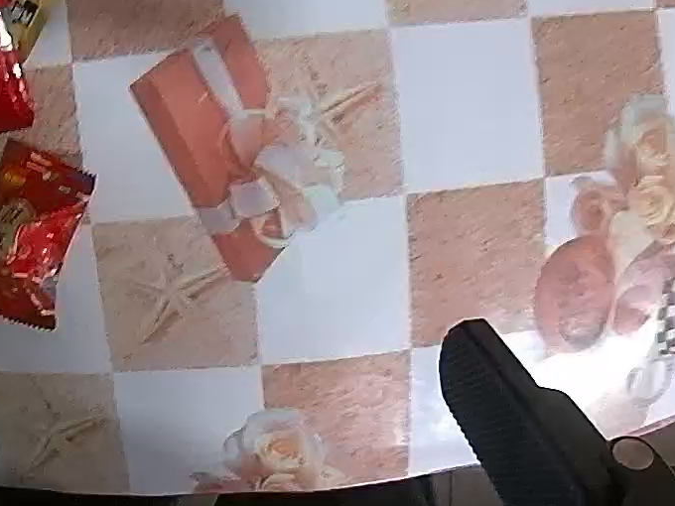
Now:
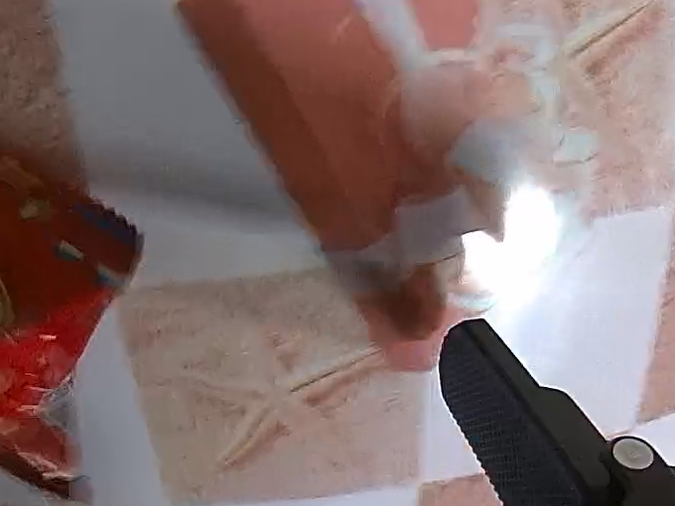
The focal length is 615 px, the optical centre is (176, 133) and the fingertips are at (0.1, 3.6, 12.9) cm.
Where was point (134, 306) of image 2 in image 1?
[99, 233]
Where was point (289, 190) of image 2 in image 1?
[178, 176]
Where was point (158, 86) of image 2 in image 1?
[119, 123]
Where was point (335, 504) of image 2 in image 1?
[209, 376]
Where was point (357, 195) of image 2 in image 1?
[210, 180]
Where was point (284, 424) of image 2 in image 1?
[177, 311]
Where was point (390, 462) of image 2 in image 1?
[240, 346]
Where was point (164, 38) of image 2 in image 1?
[124, 101]
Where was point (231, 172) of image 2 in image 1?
[152, 166]
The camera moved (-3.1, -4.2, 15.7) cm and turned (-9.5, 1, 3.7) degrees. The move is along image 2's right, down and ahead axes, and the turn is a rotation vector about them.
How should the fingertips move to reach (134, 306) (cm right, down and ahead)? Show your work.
In image 1: (99, 233)
Lens distortion: small
With the camera's turn undone = (99, 233) rotated by (9.5, -1, -3.7) degrees = (92, 135)
Parallax in y = 135 − 306 = -171 px
Pixels from centre = 135 − 133 = 2 px
Depth = (focal length × move down − pixels from centre × move ahead) ÷ parallax = (615 × (-4.2) − 2 × 15.7) ÷ (-171) = (-2583 − 31.4) ÷ (-171) = -2614.4 ÷ (-171) = 15.3 cm
Right of the camera = (x − centre x) × depth ÷ focal length = (134 − 176) × 15.3 ÷ 615 = -1.0 cm
Down from the camera = (y − centre y) × depth ÷ focal length = (306 − 133) × 15.3 ÷ 615 = 4.3 cm
From the fingertips = (right, down, depth) − fingertips = (-1.0, 4.3, 15.3) − (0.1, 3.6, 12.9) = (-1.1, 0.7, 2.4) cm
Between the fingers? no
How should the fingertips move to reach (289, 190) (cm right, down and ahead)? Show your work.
In image 1: (178, 176)
Lens distortion: small
With the camera's turn undone = (178, 176) rotated by (9.5, -1, -3.7) degrees = (167, 74)
Parallax in x = 167 − 289 = -122 px
Pixels from centre = 167 − 176 = -9 px
Depth = (focal length × move right − pixels from centre × move ahead) ÷ parallax = (615 × (-3.1) − (-9) × 15.7) ÷ (-122) = (-1906.5 − (-141.3)) ÷ (-122) = -1765.2 ÷ (-122) = 14.5 cm
Right of the camera = (x − centre x) × depth ÷ focal length = (289 − 176) × 14.5 ÷ 615 = 2.7 cm
Down from the camera = (y − centre y) × depth ÷ focal length = (190 − 133) × 14.5 ÷ 615 = 1.3 cm
From the fingertips = (right, down, depth) − fingertips = (2.7, 1.3, 14.5) − (0.1, 3.6, 12.9) = (2.6, -2.3, 1.6) cm
Between the fingers? no
